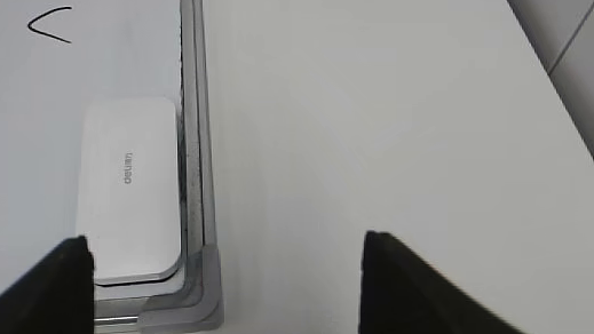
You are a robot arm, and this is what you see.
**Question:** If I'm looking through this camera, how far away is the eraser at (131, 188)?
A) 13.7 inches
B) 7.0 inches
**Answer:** A

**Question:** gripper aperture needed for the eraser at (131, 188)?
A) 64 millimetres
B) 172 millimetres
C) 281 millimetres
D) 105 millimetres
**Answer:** A

